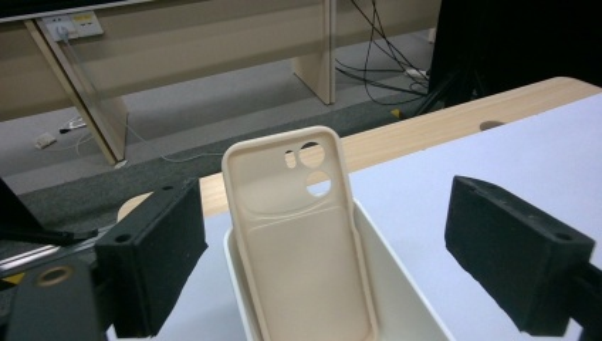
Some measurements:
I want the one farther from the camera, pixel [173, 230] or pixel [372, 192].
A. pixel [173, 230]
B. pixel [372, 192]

B. pixel [372, 192]

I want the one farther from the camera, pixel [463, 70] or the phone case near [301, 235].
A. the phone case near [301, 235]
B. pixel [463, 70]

B. pixel [463, 70]

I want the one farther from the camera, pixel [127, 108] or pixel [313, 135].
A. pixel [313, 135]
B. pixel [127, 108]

B. pixel [127, 108]

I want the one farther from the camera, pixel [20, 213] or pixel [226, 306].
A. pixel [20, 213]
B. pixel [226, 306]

A. pixel [20, 213]

